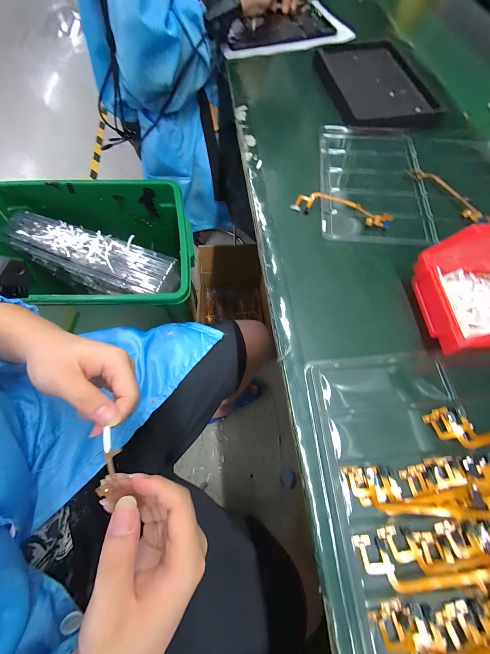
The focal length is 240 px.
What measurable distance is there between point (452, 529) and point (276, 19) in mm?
997

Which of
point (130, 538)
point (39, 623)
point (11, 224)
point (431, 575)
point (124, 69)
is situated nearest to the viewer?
point (130, 538)

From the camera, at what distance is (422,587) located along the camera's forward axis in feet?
0.563

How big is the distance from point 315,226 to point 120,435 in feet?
1.278

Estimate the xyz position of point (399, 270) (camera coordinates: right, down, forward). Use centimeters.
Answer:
(18.8, -6.8, 28.8)

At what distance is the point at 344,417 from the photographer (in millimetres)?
218

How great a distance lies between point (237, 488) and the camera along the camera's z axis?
0.799 meters

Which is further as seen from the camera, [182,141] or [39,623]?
[182,141]

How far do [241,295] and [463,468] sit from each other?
895 millimetres

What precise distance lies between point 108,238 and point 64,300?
0.175 metres

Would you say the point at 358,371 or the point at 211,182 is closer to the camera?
the point at 358,371

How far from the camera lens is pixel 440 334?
233 millimetres

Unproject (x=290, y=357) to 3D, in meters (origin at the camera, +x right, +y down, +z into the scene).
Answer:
(0.047, 0.032, 0.242)

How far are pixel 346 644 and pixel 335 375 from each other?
0.187m

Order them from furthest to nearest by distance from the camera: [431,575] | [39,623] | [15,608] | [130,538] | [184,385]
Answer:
[184,385]
[39,623]
[15,608]
[431,575]
[130,538]

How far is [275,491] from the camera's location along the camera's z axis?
2.546 feet

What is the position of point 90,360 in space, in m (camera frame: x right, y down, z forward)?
(-0.136, 0.029, 0.208)

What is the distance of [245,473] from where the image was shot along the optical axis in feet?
2.712

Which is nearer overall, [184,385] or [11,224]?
[184,385]

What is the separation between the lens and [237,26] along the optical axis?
0.530 meters

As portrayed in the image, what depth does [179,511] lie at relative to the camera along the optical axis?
169mm

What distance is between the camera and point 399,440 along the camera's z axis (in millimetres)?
214

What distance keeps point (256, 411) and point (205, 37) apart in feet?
3.329
